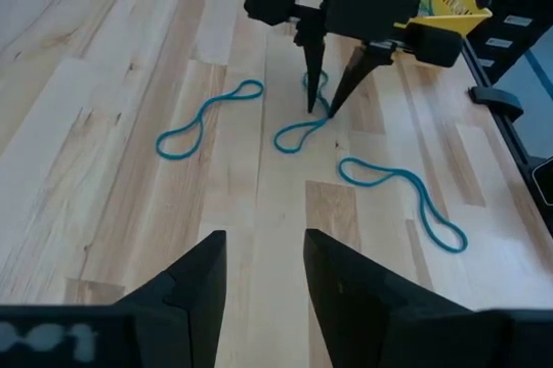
Prompt: how far forward must the claw go to be level with the yellow bin near column 452, row 19
Answer in cm.
Response: 34.6 cm.

Prompt: Estimate the left/right move needed to align the gripper with the yellow bin near column 452, row 19. Answer in cm.
Response: 24.6 cm right.

Prompt: Figure out if the end effector must move up or down in its own image frame to point at the yellow bin near column 452, row 19.
Response: Up.

